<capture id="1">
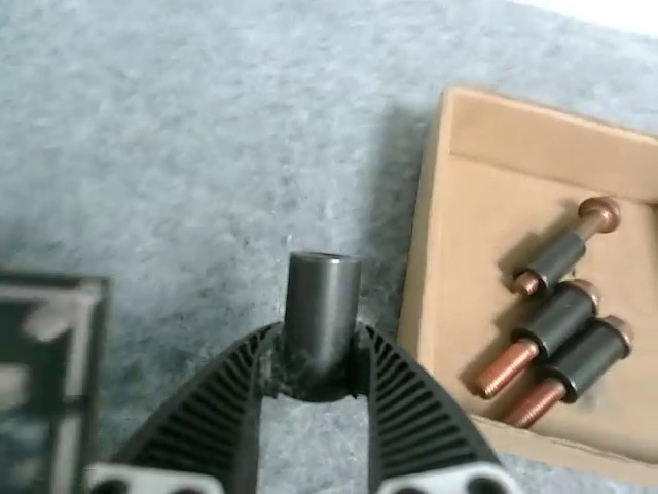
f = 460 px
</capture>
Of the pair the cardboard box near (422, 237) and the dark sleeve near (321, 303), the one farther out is the cardboard box.
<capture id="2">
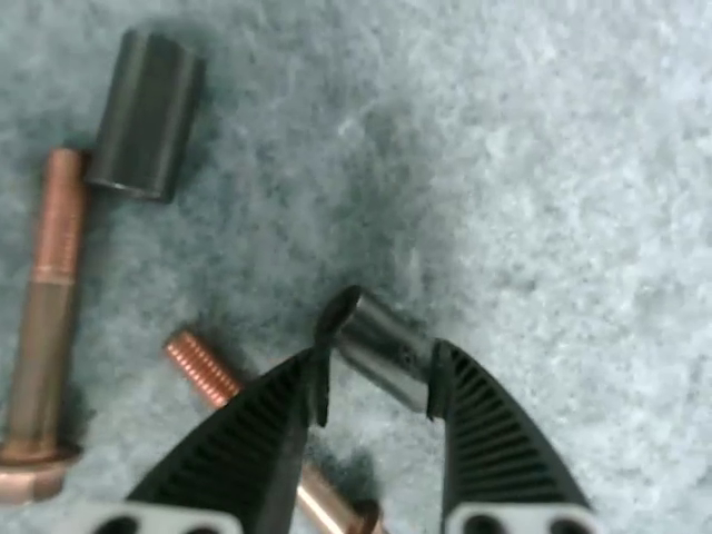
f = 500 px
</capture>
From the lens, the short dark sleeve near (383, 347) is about 12.3 centimetres away.
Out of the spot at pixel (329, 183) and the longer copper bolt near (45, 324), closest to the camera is the longer copper bolt near (45, 324).
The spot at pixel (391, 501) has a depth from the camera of 13.6 centimetres.
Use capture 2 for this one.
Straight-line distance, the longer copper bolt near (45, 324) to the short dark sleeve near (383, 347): 7.3 centimetres.
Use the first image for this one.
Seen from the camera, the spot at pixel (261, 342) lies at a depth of 11.3 centimetres.
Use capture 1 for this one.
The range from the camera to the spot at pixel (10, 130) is 21.9 centimetres.
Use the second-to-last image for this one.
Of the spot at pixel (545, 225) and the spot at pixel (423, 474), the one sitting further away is the spot at pixel (545, 225).
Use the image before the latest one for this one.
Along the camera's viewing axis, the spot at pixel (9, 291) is 17.7 centimetres out.
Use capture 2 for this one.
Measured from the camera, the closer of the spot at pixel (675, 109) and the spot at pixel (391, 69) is the spot at pixel (391, 69).
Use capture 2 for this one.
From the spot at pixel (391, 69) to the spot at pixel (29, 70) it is 8.2 centimetres.
